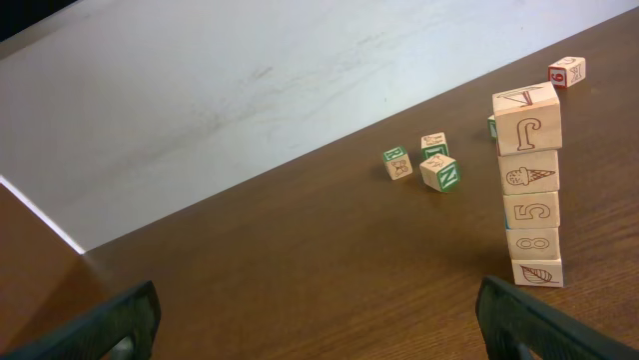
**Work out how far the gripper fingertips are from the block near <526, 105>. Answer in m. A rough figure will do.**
0.16 metres in a straight line.

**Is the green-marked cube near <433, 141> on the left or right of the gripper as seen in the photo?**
That's right.

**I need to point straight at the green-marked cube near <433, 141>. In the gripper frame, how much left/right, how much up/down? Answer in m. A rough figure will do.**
Move 0.15 metres right and 0.07 metres down.

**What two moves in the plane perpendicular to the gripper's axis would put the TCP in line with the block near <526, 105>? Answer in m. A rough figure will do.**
The gripper should go 0.11 metres right and 0.03 metres up.

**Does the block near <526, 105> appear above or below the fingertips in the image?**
The block near <526, 105> appears above the fingertips in the image.

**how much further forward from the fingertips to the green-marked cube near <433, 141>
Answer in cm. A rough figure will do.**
The green-marked cube near <433, 141> is 33 centimetres ahead.

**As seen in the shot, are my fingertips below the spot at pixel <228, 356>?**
No.

